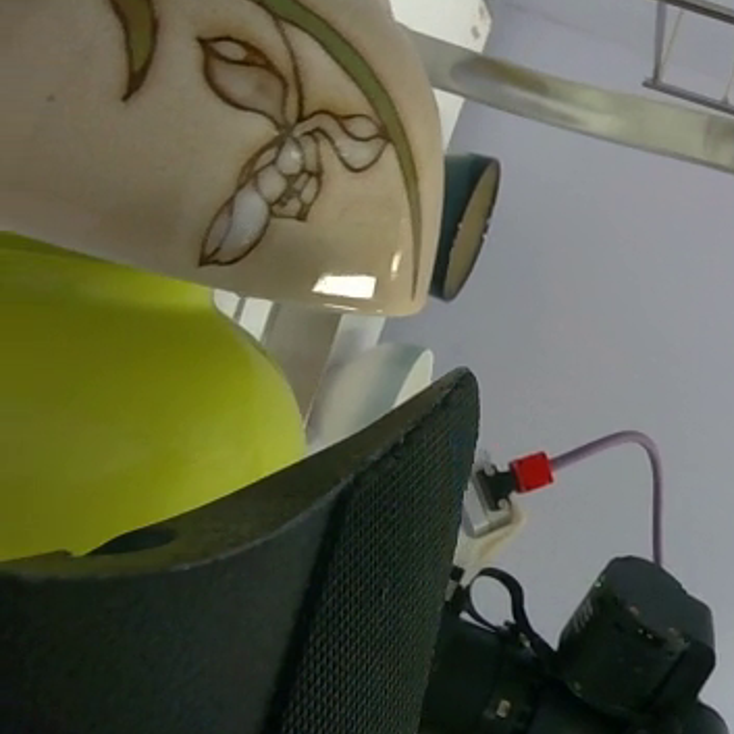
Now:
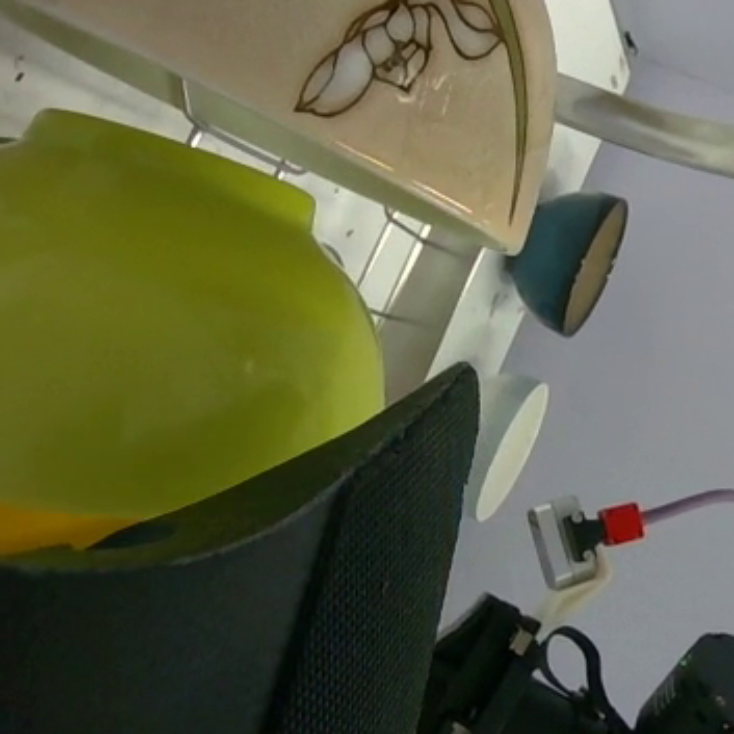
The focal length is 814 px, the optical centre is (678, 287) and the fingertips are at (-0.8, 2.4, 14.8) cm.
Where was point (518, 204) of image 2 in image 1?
[419, 281]
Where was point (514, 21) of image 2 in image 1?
[398, 116]
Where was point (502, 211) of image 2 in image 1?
[404, 292]
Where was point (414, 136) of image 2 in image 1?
[315, 258]
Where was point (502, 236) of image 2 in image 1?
[404, 312]
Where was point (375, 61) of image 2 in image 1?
[269, 199]
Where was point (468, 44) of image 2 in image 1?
[357, 157]
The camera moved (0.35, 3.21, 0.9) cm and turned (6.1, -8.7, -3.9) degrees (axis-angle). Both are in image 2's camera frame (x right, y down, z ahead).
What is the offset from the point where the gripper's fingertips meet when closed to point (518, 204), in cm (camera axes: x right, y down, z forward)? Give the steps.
In image 1: (419, 281)
Lens distortion: small
Corrected for the turn = (419, 281) rotated by (-6.1, 8.7, 3.9) degrees = (547, 354)
Disparity in y = 354 - 204 = 150 px
Pixels from centre = 354 - 287 = 67 px
Depth = (focal length * move down - pixels from centre * move ahead) / disparity = (814 * 3.21 - 67 * 0.9) / 150 = (2612.94 - 60.3) / 150 = 2552.64 / 150 = 17.0 cm
Right of the camera = (x - centre x) * depth / focal length = (518 - 678) * 17.0 / 814 = -3.3 cm
Down from the camera = (y - centre y) * depth / focal length = (204 - 287) * 17.0 / 814 = -1.7 cm
From the fingertips = (right, down, depth) - fingertips = (-3.3, -1.7, 17.0) - (-0.8, 2.4, 14.8) = (-2.5, -4.1, 2.2) cm
Would closing now pinch that exact spot? no
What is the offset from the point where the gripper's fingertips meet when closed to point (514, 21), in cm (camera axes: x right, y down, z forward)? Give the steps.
In image 1: (398, 116)
Lens distortion: small
Corrected for the turn = (398, 116) rotated by (-6.1, 8.7, 3.9) degrees = (542, 196)
Disparity in y = 196 - 21 = 175 px
Pixels from centre = 196 - 287 = -91 px
Depth = (focal length * move down - pixels from centre * move ahead) / disparity = (814 * 3.21 - (-91) * 0.9) / 175 = (2612.94 - (-81.9)) / 175 = 2694.84 / 175 = 15.4 cm
Right of the camera = (x - centre x) * depth / focal length = (514 - 678) * 15.4 / 814 = -3.1 cm
Down from the camera = (y - centre y) * depth / focal length = (21 - 287) * 15.4 / 814 = -5.0 cm
From the fingertips = (right, down, depth) - fingertips = (-3.1, -5.0, 15.4) - (-0.8, 2.4, 14.8) = (-2.3, -7.4, 0.6) cm
Would closing now pinch that exact spot? no
